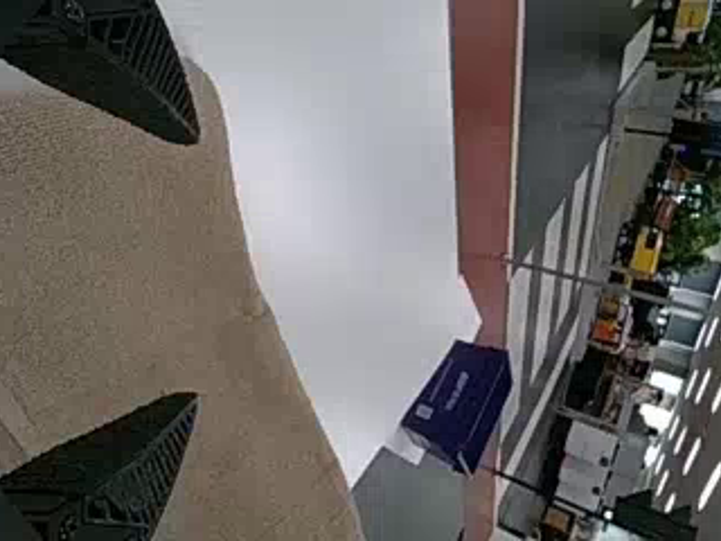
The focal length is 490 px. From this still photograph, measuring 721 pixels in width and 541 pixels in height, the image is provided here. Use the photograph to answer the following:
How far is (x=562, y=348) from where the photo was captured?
696.4 cm

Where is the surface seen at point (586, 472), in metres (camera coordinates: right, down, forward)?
(4.030, 3.590, 8.392)

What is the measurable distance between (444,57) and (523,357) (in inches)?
195.77

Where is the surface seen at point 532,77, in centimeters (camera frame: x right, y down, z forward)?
(122.3, -136.6, 336.3)

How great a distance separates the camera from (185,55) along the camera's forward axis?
0.315 m

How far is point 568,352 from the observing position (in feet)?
24.442

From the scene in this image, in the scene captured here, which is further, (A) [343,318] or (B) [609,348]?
(B) [609,348]

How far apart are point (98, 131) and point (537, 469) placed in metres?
8.950

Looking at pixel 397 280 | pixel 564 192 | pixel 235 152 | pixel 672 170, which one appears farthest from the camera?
pixel 672 170

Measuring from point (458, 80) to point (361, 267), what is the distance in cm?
247.9

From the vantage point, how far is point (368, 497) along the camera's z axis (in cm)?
293.2

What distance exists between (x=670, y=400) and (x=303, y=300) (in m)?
11.733

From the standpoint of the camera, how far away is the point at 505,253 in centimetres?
381.5

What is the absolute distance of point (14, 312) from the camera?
263mm

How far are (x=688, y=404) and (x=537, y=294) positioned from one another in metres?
7.293

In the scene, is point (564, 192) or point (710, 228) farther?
point (710, 228)

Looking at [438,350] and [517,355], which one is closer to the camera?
[438,350]

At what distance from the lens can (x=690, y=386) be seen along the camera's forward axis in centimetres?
964.7

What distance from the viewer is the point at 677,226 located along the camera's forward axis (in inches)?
379.99

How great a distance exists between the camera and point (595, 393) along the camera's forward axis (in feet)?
28.703

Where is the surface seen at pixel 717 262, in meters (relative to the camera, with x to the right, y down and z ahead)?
(8.001, -0.177, 10.340)

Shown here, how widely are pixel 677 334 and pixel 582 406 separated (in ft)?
10.308

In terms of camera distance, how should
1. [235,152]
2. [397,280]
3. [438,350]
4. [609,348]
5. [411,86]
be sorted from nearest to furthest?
[235,152] < [411,86] < [397,280] < [438,350] < [609,348]
